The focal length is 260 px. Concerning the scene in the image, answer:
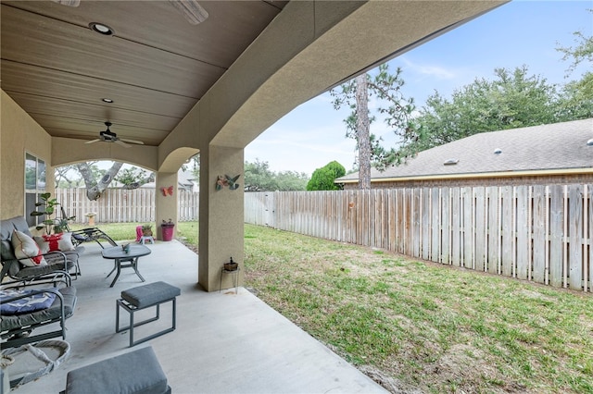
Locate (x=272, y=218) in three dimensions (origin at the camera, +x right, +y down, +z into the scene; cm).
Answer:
(-103, 95, 1141)

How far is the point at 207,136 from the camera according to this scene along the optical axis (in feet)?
13.7

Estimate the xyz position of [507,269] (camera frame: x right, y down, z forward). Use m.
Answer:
(3.81, 1.31, 4.74)

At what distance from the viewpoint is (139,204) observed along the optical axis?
539 inches

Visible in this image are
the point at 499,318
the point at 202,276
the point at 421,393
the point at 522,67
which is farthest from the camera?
the point at 522,67

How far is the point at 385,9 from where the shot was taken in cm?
167

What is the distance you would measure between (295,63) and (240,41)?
0.85 metres

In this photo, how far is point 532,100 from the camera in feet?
46.6

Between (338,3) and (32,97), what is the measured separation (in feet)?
17.6

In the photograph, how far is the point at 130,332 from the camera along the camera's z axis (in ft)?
8.51

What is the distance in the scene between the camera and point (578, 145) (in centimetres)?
685

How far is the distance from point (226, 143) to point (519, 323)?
4.51 meters

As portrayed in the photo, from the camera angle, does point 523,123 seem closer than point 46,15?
No

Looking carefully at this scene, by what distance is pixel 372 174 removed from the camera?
10.8 metres

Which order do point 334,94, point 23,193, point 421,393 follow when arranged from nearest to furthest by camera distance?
point 421,393 → point 23,193 → point 334,94

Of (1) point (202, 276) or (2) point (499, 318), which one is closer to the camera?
(2) point (499, 318)

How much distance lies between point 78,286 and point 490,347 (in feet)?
18.9

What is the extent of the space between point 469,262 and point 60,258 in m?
7.30

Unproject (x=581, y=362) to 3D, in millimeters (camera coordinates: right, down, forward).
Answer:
(2601, 1510, 2395)

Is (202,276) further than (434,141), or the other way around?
(434,141)

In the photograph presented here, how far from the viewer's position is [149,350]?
1703mm

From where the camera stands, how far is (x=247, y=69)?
290 centimetres

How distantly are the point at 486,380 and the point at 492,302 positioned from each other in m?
1.87
